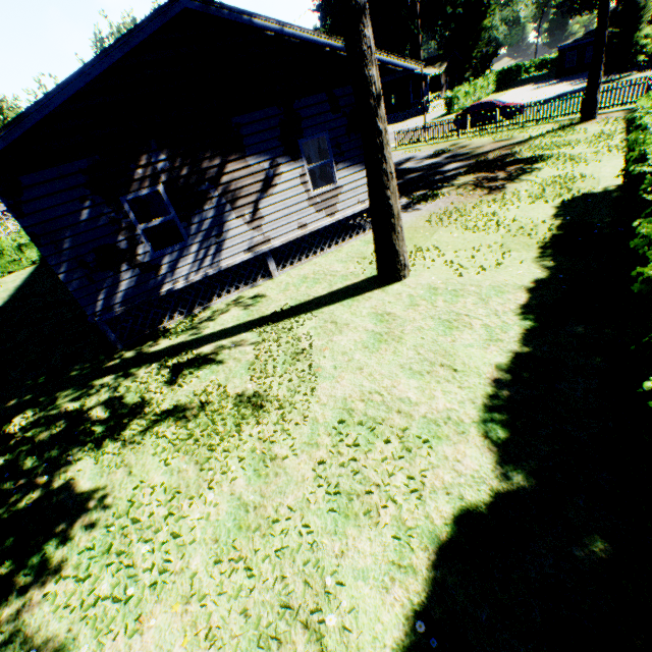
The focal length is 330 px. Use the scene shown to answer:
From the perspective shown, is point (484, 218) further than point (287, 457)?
Yes

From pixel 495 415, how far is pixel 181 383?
602 centimetres

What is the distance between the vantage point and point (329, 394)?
5750 millimetres

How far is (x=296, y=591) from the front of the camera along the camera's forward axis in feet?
11.4

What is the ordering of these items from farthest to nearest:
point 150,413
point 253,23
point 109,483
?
point 253,23 > point 150,413 > point 109,483

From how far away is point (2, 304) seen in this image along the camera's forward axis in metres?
16.7

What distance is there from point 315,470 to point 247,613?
1662mm

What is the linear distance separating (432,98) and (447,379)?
55.2m

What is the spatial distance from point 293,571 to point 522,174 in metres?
15.6

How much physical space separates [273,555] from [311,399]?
2409 mm

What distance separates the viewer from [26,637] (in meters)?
3.75

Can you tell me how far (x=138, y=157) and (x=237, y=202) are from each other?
8.30 ft

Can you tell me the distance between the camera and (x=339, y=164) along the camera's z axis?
34.0 ft

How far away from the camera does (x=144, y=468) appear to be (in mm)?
5402

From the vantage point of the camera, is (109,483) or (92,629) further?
(109,483)

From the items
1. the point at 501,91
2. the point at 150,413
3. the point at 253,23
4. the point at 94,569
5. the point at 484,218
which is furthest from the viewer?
the point at 501,91

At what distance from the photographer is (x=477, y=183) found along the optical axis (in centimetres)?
1348

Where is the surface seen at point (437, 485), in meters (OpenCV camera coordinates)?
(1.38, 1.97, 4.02)

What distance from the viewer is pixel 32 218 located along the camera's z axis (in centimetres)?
727

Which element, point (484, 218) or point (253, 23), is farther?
point (484, 218)

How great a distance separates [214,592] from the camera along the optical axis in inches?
144

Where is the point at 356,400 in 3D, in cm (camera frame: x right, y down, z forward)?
(51, 126, 548)

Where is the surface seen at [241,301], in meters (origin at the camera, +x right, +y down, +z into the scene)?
(-2.55, -0.76, 9.88)
